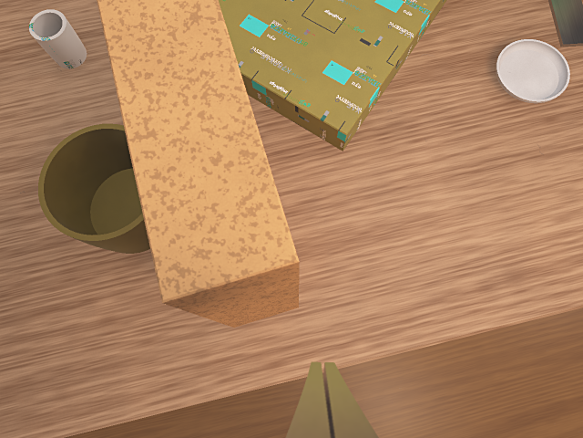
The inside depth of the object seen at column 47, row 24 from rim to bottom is 0.039m.
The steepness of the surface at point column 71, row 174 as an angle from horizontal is 86 deg.
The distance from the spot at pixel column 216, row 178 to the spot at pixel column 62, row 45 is 0.297m.
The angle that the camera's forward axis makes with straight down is 16 deg.
